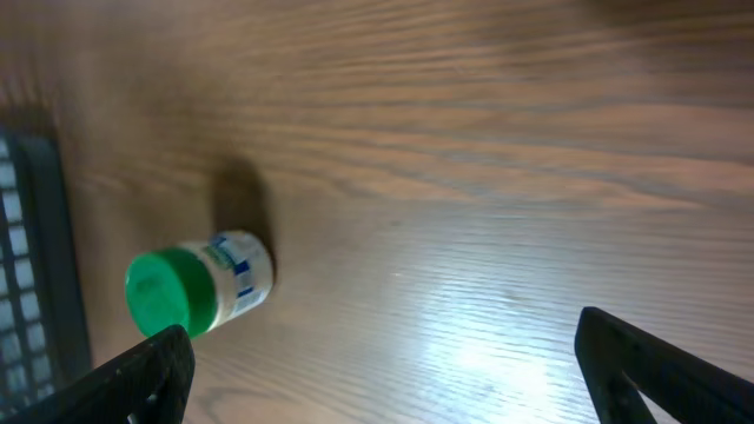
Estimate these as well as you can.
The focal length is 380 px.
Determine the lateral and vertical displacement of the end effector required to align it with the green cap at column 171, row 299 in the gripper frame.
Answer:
Left by 0.130 metres and down by 0.082 metres.
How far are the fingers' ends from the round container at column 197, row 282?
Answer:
0.191 metres.
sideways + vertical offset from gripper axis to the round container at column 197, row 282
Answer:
Left by 0.115 metres and down by 0.074 metres.
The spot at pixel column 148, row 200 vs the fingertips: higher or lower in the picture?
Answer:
Higher.
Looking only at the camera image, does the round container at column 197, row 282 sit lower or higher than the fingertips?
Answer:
Higher.
